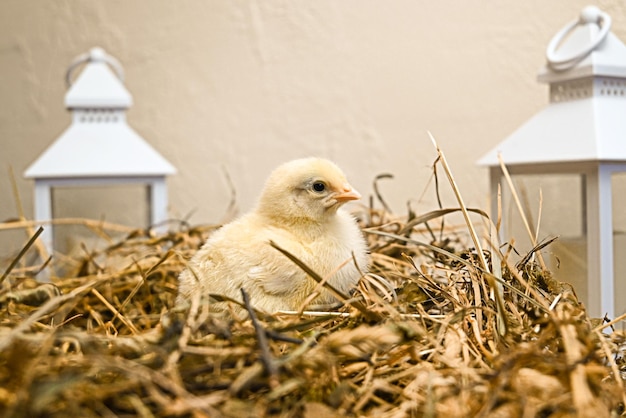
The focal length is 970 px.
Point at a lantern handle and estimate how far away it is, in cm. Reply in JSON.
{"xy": [581, 54], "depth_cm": 49.0}
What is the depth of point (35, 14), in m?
0.871
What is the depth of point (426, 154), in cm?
73.4
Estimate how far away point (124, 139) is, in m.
0.638
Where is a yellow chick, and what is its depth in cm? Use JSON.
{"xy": [295, 232], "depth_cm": 45.2}
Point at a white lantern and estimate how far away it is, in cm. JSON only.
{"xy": [98, 142], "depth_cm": 63.1}
